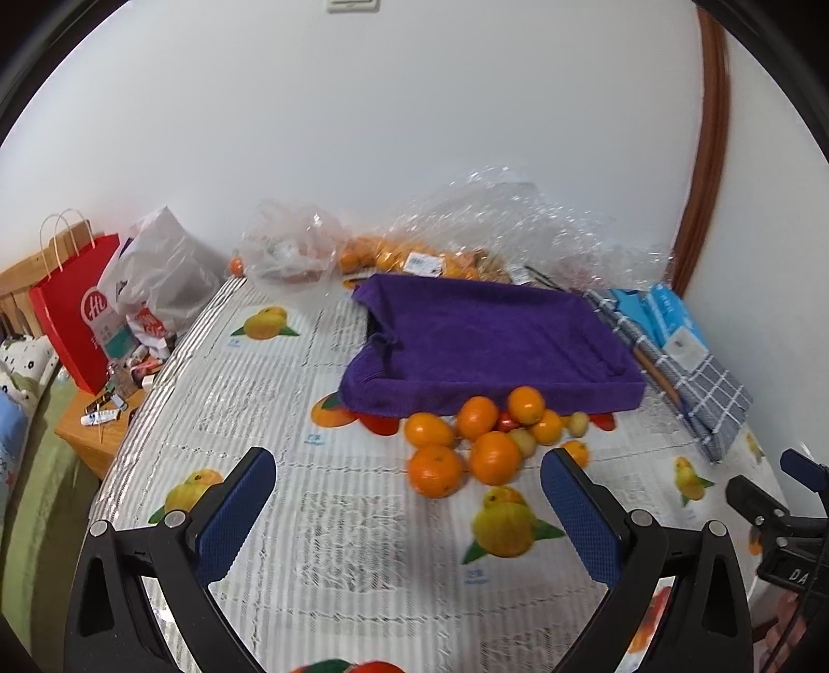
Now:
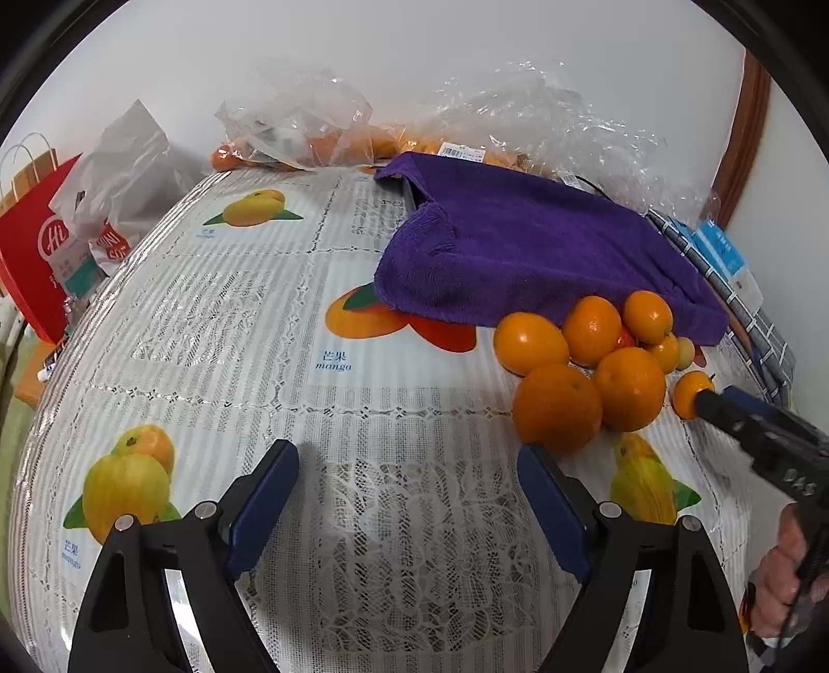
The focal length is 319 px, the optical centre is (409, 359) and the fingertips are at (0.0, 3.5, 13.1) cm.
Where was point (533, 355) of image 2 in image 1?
[426, 439]
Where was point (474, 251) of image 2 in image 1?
[411, 363]
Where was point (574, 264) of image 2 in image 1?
[493, 361]
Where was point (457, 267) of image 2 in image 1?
[382, 388]
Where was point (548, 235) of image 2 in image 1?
[480, 336]
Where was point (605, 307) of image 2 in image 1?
[485, 403]
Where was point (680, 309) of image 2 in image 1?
[574, 391]
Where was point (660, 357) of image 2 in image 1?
[539, 432]
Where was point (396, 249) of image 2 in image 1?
[348, 376]
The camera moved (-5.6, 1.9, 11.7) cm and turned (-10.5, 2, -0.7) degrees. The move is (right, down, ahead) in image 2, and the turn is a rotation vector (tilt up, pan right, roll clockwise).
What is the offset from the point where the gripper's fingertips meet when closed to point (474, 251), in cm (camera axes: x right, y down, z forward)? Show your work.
In image 1: (411, 363)
Lens distortion: small
With the camera's turn undone = (411, 363) rotated by (10.5, -2, 0.7) degrees = (400, 304)
Parallax in x = 400 - 474 = -74 px
Pixels from centre = 400 - 409 = -9 px
Depth = (focal length × move right - pixels from centre × move ahead) / parallax = (319 × (-5.6) - (-9) × 11.7) / (-74) = (-1786.4 - (-105.3)) / (-74) = -1681.1 / (-74) = 22.7 cm
Right of the camera ≈ 4.9 cm
Down from the camera ≈ -8.1 cm
From the fingertips = (right, down, depth) - fingertips = (4.9, -8.1, 22.7) - (0.0, 3.5, 13.1) = (4.9, -11.6, 9.6) cm
Is that point where the fingertips would close? no
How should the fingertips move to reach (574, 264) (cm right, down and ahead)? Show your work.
In image 1: (493, 361)
Lens distortion: too large to triangulate
Estimated depth ≈ 23.7 cm
Right of the camera ≈ 14.0 cm
Down from the camera ≈ -8.1 cm
From the fingertips = (right, down, depth) - fingertips = (14.0, -8.1, 23.7) - (0.0, 3.5, 13.1) = (14.0, -11.6, 10.6) cm
Is that point where the fingertips would close? no
